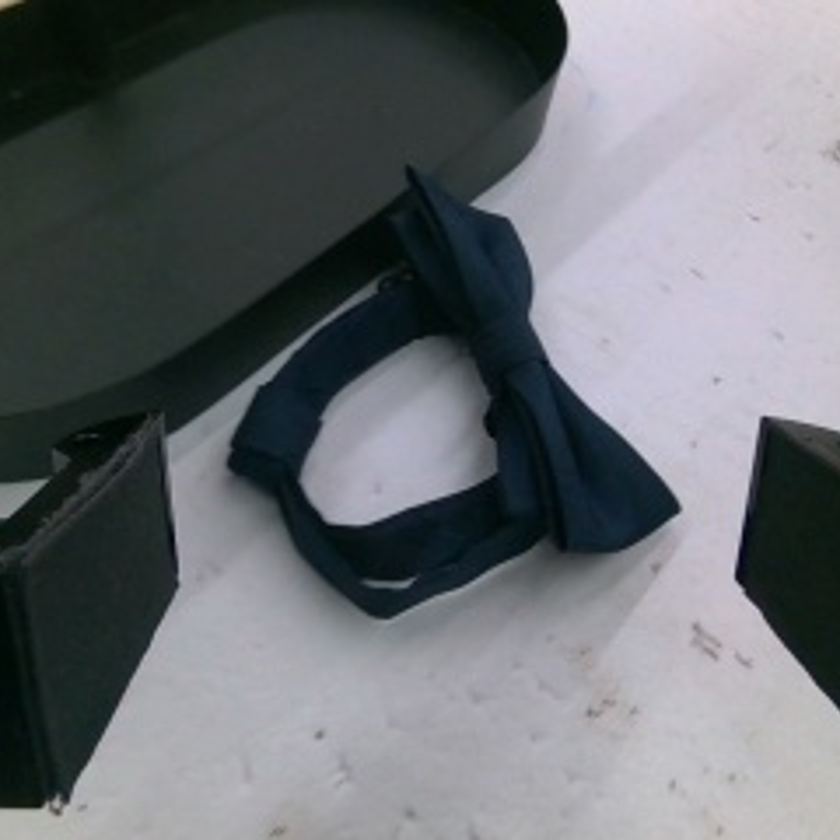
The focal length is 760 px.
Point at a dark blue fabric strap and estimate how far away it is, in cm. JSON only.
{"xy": [575, 488], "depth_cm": 17.5}
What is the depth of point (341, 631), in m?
0.18
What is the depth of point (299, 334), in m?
0.22
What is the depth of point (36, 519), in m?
0.07
